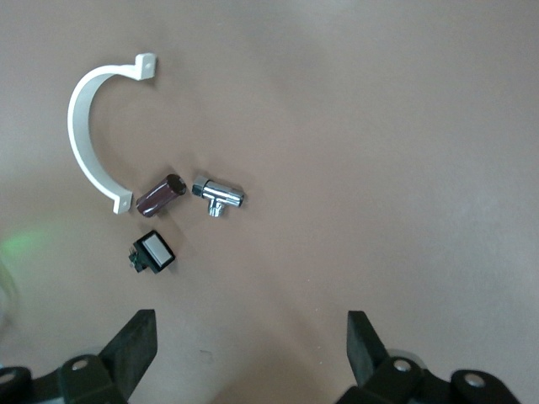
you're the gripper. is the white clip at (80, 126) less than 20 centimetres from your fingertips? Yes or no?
No.
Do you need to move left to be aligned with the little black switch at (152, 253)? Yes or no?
Yes.
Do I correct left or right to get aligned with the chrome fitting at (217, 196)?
For alignment with the chrome fitting at (217, 196), the direction of travel is left.
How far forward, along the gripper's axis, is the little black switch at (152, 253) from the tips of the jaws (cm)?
Only counting the approach direction, the little black switch at (152, 253) is forward of the fingertip plane by 25.3 centimetres.
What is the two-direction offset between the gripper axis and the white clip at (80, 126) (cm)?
The in-plane displacement from the gripper axis to the white clip at (80, 126) amounts to 22.9 centimetres left and 13.9 centimetres up.
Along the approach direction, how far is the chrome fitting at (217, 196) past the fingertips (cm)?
The fingertips would come level with the chrome fitting at (217, 196) after a forward move of 21.3 centimetres.
